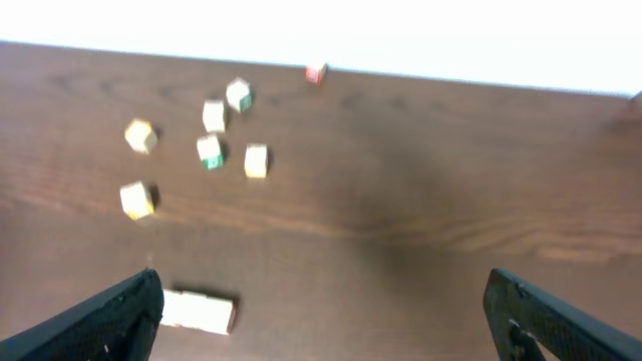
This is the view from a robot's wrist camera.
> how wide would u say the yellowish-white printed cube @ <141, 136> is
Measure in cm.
Maybe 5 cm.
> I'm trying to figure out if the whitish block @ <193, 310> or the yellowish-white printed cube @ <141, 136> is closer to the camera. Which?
The whitish block, by the look of it.
